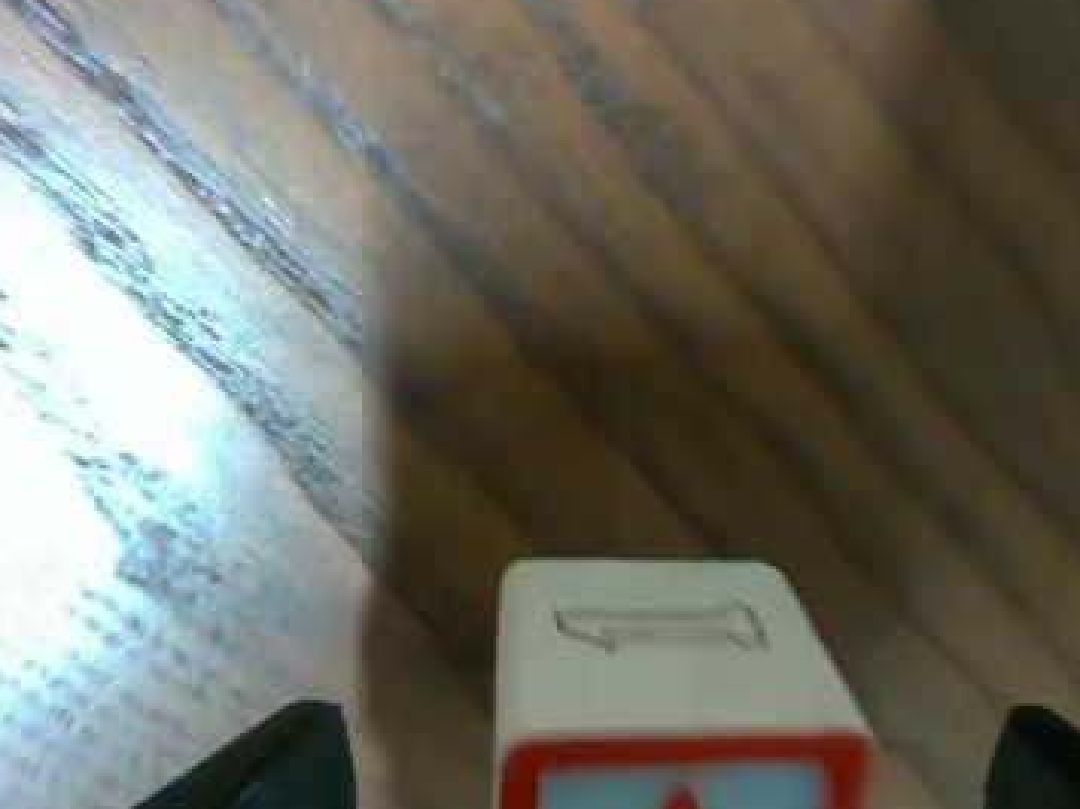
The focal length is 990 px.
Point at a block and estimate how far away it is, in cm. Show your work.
Location: (686, 737)
Edge pixels: (496, 754), (870, 759)
Size in pixels = sqrt((870 - 496)^2 + (759 - 754)^2) = 374 px
Physical size ≈ 2.9 cm
Depth = focal length * physical size / size in pixels = 990 * 2.9 / 374 = 7.7 cm
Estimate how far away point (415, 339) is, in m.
0.09
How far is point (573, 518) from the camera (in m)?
0.10
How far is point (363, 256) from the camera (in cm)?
9.1
